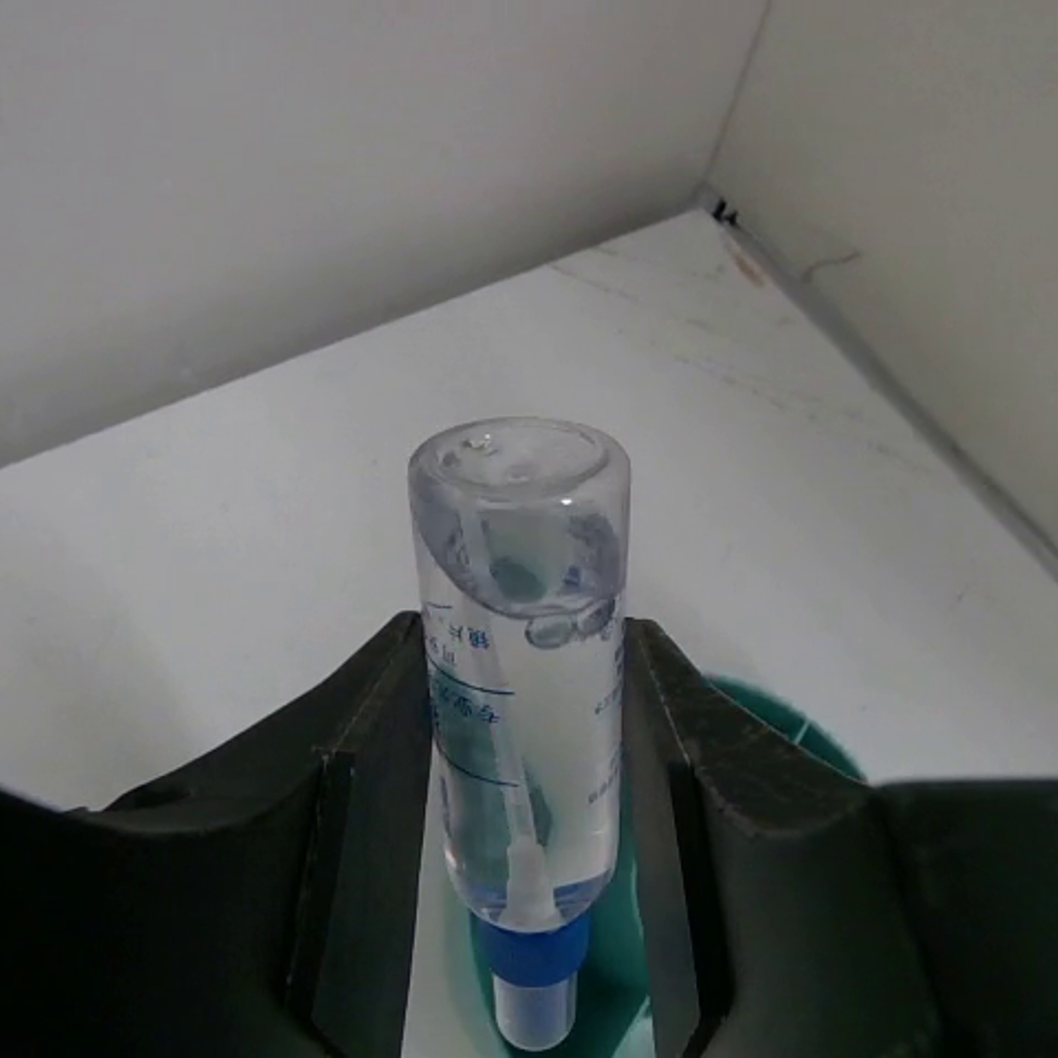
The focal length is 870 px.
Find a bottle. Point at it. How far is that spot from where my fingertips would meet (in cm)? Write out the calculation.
Where the fingertips would meet: pixel (532, 635), depth ≈ 14.9 cm
Bottle: pixel (519, 501), depth ≈ 11.2 cm
Ahead = object depth − fingertip depth = 11.2 − 14.9 = -3.7 cm
Right of the fingertips ≈ 0.0 cm
Down from the fingertips ≈ -2.1 cm
Straight-line distance = √(ahead² + right² + down²) = √((-3.7)² + 0.0² + (-2.1)²) = 4.3 cm
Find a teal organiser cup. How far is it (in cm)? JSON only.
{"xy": [611, 1023], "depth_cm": 24.5}
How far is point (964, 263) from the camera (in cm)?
48.0
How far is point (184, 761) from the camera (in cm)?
33.4
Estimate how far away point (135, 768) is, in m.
0.329
